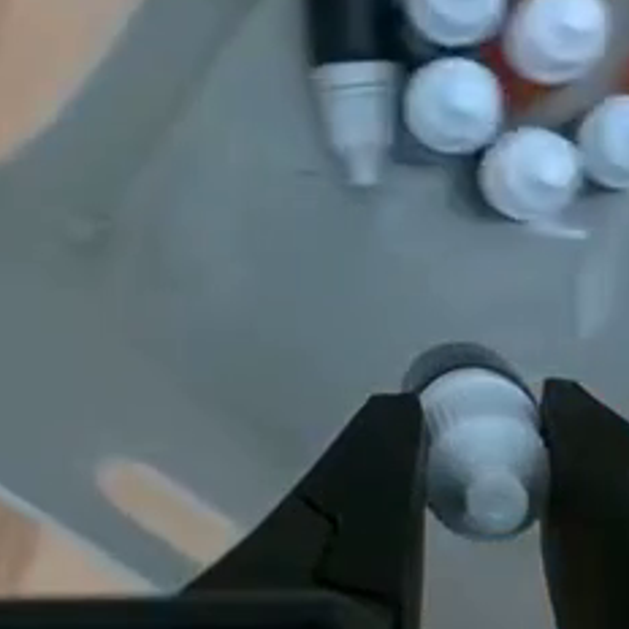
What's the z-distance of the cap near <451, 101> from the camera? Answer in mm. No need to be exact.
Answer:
174 mm
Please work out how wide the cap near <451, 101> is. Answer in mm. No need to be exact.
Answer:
21 mm
